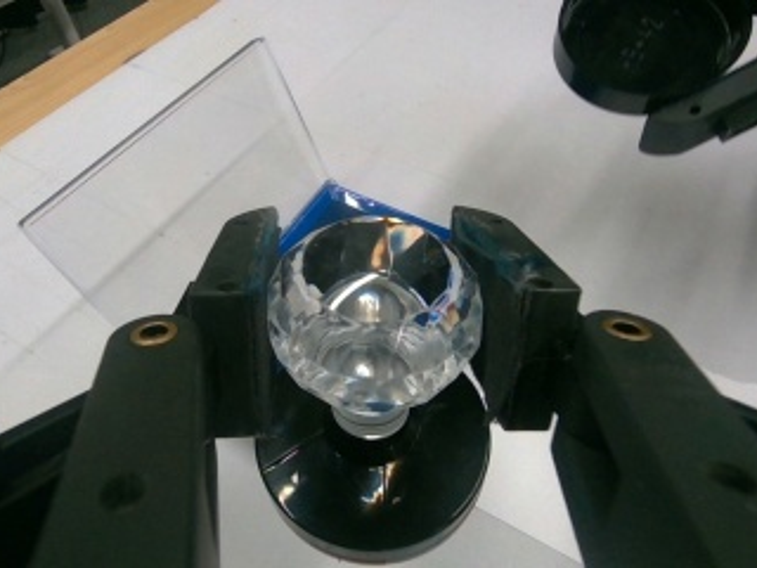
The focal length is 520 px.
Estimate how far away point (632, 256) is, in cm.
26.9
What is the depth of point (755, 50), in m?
0.375
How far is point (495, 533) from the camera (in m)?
0.194
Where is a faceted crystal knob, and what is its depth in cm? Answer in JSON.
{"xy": [374, 297], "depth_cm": 9.1}
